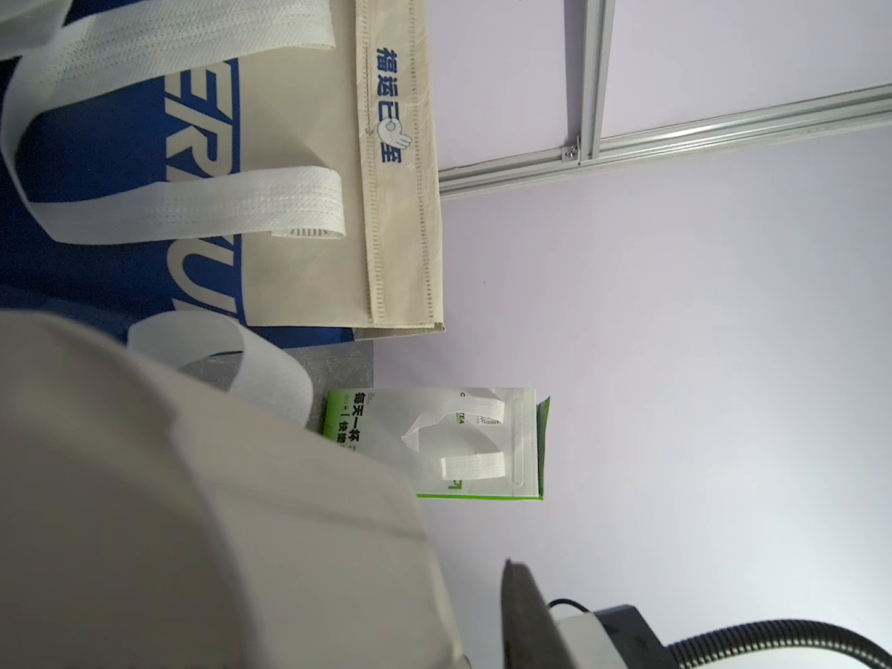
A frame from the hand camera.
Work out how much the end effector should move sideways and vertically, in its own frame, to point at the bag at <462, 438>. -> right 0.2 centimetres, then down 20.3 centimetres
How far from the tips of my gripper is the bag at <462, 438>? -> roughly 37.7 centimetres
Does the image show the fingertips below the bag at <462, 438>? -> yes
